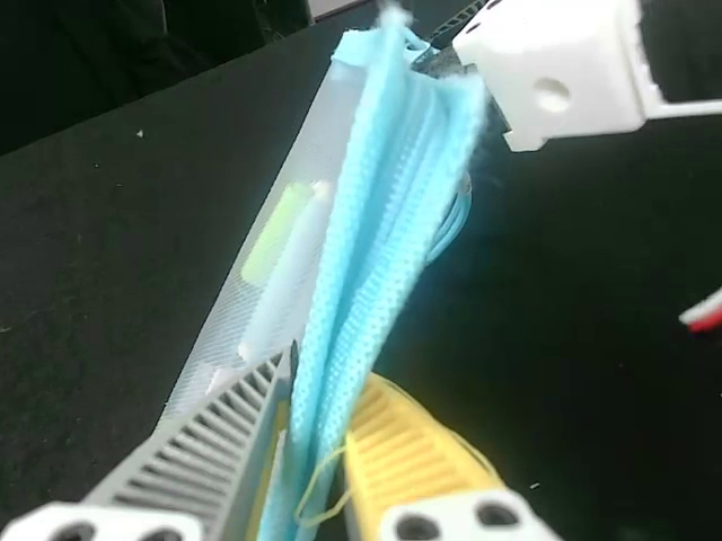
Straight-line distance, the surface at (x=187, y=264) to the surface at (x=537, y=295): 206 mm.
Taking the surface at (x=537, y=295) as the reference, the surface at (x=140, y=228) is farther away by 87 mm.
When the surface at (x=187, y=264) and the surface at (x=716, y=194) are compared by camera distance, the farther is the surface at (x=187, y=264).
